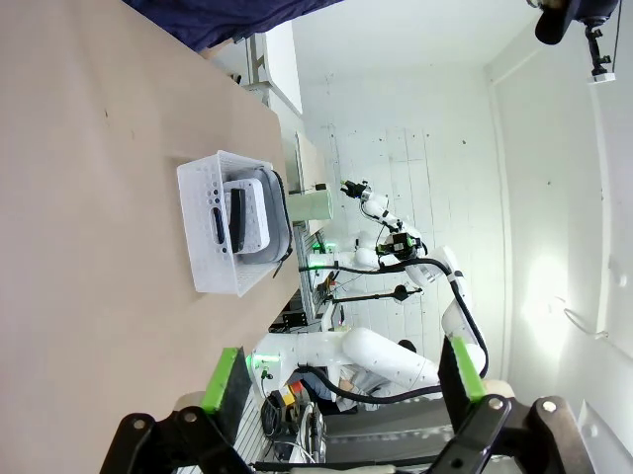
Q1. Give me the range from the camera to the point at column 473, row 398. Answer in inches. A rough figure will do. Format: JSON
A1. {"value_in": 4}

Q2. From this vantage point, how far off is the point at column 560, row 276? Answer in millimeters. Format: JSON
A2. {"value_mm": 2585}

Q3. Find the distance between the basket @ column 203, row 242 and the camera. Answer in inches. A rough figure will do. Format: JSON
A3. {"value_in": 20}

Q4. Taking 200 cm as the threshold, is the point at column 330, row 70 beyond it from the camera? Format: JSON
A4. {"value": true}

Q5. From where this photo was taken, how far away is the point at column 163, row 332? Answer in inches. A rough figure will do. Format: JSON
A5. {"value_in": 17}

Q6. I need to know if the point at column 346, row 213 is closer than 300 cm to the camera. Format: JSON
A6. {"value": false}

